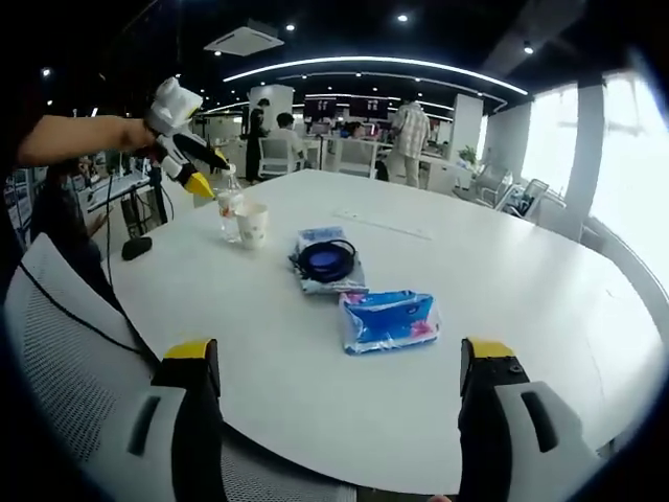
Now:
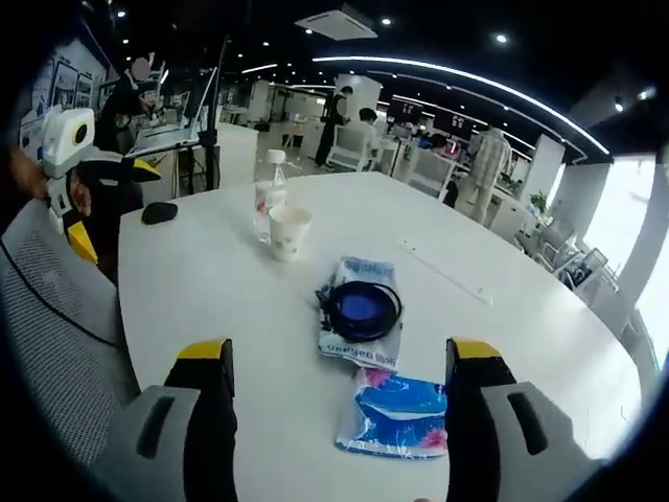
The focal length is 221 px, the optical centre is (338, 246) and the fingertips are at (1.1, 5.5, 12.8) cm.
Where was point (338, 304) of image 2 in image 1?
[308, 260]
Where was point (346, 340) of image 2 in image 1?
[322, 283]
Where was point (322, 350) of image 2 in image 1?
[307, 290]
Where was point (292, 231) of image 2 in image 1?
[256, 221]
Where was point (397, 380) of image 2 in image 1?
[372, 296]
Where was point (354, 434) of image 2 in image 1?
[356, 337]
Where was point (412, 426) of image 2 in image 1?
[399, 322]
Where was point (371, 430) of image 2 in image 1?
[365, 331]
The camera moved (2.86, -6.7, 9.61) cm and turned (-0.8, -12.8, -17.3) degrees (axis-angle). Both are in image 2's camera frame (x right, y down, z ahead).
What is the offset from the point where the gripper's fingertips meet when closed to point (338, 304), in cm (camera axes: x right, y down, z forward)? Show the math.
In image 1: (308, 260)
Lens distortion: small
Corrected for the turn = (308, 260) rotated by (0.8, 12.8, 17.3) degrees = (355, 255)
Disparity in y = 255 − 304 = -49 px
Pixels from centre = 255 − 246 = 9 px
Depth = (focal length × move down − pixels from centre × move ahead) ÷ disparity = (221 × (-6.7) − 9 × 9.61) ÷ (-49) = (-1480.7 − 86.49) ÷ (-49) = -1567.19 ÷ (-49) = 32.0 cm
Right of the camera ≈ 0.0 cm
Down from the camera ≈ 8.6 cm
From the fingertips = (right, down, depth) − fingertips = (0.0, 8.6, 32.0) − (1.1, 5.5, 12.8) = (-1.1, 3.1, 19.2) cm
If I closed now, would that point be between the fingertips? no
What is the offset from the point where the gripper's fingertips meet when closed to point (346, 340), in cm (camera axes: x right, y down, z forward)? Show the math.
In image 1: (322, 283)
Lens distortion: too large to triangulate
Depth ≈ 27.3 cm
Right of the camera ≈ 1.1 cm
Down from the camera ≈ 12.4 cm
From the fingertips = (right, down, depth) − fingertips = (1.1, 12.4, 27.3) − (1.1, 5.5, 12.8) = (0.0, 6.9, 14.5) cm
If I closed now, would that point be between the fingertips? no
